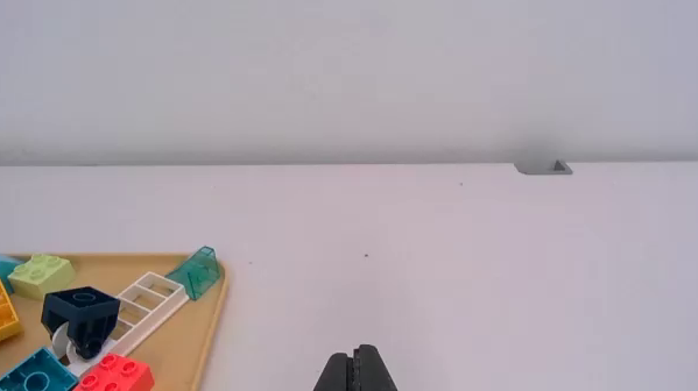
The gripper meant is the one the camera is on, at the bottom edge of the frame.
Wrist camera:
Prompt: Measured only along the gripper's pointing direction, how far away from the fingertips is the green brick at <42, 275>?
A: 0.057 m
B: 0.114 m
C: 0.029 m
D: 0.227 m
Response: D

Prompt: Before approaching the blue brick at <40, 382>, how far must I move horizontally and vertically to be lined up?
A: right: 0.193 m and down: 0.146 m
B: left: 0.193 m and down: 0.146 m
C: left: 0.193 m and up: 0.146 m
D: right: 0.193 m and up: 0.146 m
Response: B

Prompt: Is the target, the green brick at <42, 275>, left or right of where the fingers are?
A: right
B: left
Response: B

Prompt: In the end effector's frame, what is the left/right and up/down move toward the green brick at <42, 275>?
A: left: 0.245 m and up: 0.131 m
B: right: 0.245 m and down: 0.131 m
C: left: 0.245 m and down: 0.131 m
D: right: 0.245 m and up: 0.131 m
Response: C

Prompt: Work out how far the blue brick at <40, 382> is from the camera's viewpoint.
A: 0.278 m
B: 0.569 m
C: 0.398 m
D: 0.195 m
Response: A

